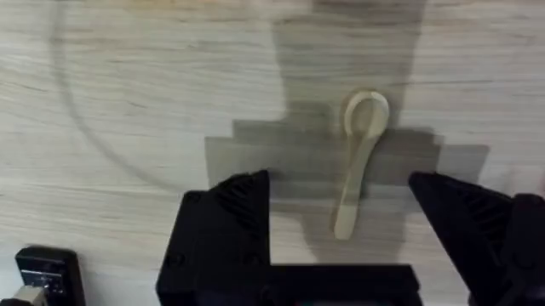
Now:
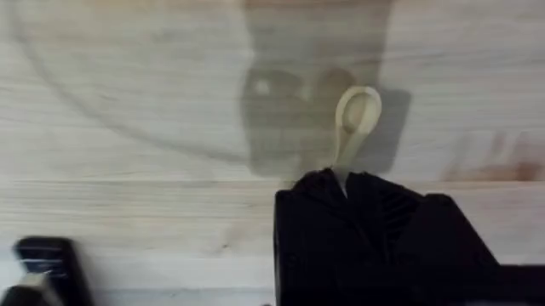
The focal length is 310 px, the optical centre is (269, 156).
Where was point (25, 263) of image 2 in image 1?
[22, 275]
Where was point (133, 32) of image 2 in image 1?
[167, 41]
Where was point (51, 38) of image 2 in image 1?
[88, 42]
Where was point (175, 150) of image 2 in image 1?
[195, 163]
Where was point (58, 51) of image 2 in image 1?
[93, 55]
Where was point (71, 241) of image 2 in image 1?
[76, 255]
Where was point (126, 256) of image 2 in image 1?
[130, 275]
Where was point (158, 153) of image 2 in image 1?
[177, 165]
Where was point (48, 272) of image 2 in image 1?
[46, 287]
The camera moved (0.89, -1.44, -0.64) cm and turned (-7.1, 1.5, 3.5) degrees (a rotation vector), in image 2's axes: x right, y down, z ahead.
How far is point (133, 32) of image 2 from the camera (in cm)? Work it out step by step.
In image 1: (167, 41)
Lens distortion: small
Corrected for the turn = (167, 41) rotated by (7.1, -1.5, -3.5) degrees = (143, 1)
Shift in y = 1 − 32 = -31 px
Pixels from centre = 1 − 156 = -155 px
Depth = (focal length × move down − pixels from centre × move ahead) ÷ shift = (310 × (-1.44) − (-155) × (-0.64)) ÷ (-31) = (-446.4 − 99.2) ÷ (-31) = -545.6 ÷ (-31) = 17.6 cm
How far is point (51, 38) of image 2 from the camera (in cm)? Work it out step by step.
In image 1: (88, 42)
Lens distortion: small
Corrected for the turn = (88, 42) rotated by (7.1, -1.5, -3.5) degrees = (58, 6)
Shift in y = 6 − 38 = -32 px
Pixels from centre = 6 − 156 = -150 px
Depth = (focal length × move down − pixels from centre × move ahead) ÷ shift = (310 × (-1.44) − (-150) × (-0.64)) ÷ (-32) = (-446.4 − 96) ÷ (-32) = -542.4 ÷ (-32) = 16.9 cm
